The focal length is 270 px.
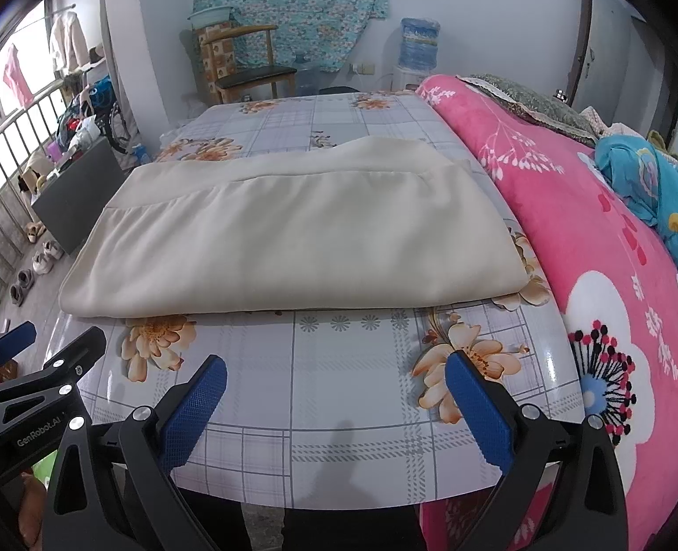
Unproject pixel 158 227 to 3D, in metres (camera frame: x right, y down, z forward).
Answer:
(-0.191, -0.052, 0.239)

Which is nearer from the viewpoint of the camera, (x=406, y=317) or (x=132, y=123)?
(x=406, y=317)

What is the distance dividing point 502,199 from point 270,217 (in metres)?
0.28

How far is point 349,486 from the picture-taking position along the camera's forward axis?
0.14 metres

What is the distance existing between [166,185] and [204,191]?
8.2 cm

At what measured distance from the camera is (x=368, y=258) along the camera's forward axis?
0.21 m

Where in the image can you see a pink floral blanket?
(602, 254)

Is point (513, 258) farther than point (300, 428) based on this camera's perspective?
Yes

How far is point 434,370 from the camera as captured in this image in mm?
189

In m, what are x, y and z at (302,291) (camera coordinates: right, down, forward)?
(-0.027, 0.011, 0.196)

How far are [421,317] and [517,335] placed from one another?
88 millimetres

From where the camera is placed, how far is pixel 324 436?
16.3 centimetres

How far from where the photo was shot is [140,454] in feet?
0.14

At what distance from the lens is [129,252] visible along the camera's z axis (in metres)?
0.23

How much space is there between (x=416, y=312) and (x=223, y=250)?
16.6cm

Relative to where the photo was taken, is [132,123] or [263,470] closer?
[263,470]

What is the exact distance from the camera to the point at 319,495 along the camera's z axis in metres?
0.14

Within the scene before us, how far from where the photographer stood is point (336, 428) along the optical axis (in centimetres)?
16.6

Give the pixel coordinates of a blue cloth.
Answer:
[649,184]
